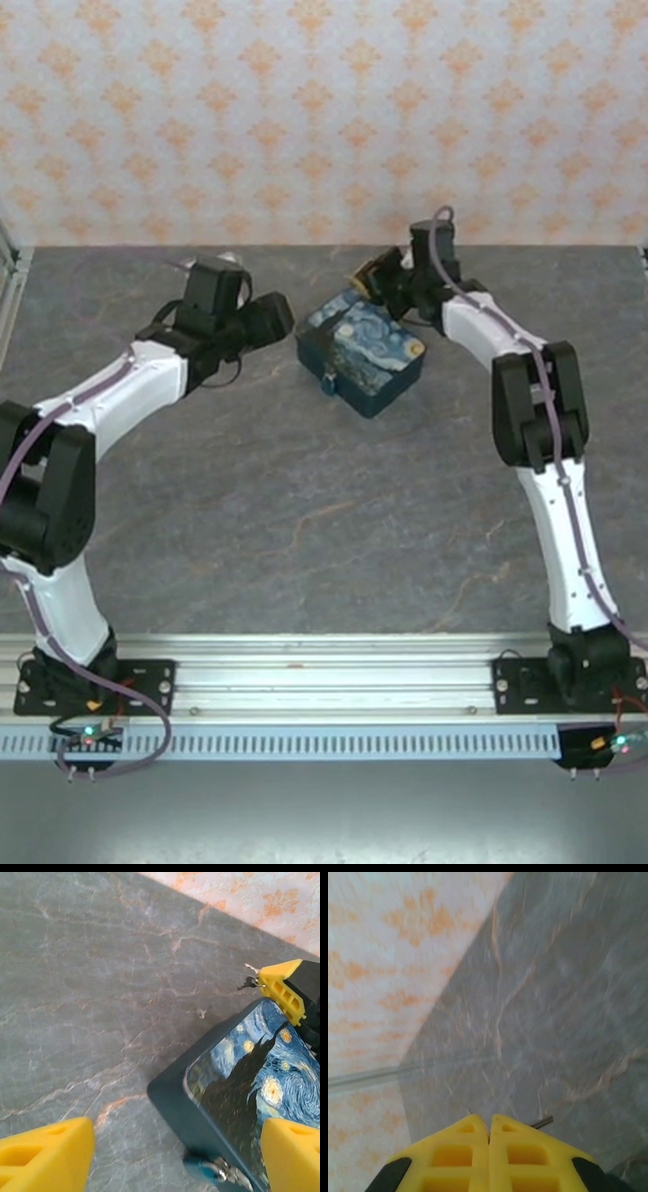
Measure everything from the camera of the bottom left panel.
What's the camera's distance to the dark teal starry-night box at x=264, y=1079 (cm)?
About 20.2 cm.
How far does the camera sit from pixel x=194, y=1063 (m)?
About 0.182 m.
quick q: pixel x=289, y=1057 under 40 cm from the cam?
Yes.
